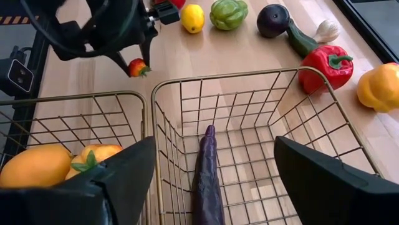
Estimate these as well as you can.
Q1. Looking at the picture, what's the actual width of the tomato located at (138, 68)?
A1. Approximately 1.4 in.

